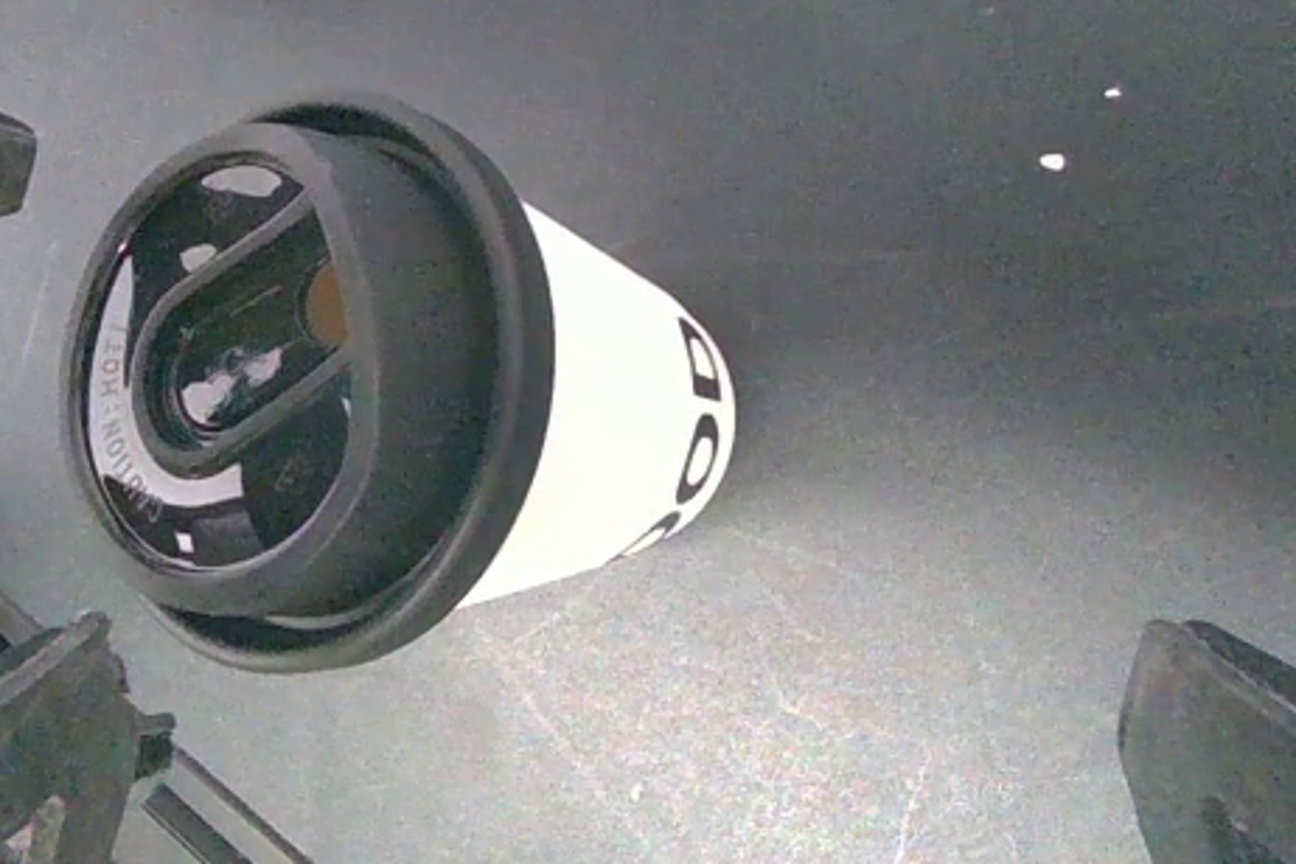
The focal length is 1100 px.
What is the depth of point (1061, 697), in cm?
20.6
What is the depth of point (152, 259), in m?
0.17
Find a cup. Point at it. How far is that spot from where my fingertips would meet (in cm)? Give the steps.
Where the fingertips would meet: at (626, 683), depth ≈ 9.6 cm
Cup: at (371, 402), depth ≈ 13.9 cm
Forward = object depth − fingertip depth = 13.9 − 9.6 = 4.3 cm
Right of the fingertips ≈ -3.1 cm
Down from the fingertips ≈ -2.0 cm
Straight-line distance = √(forward² + right² + down²) = √(4.3² + (-3.1)² + (-2.0)²) = 5.7 cm
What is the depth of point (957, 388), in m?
0.23
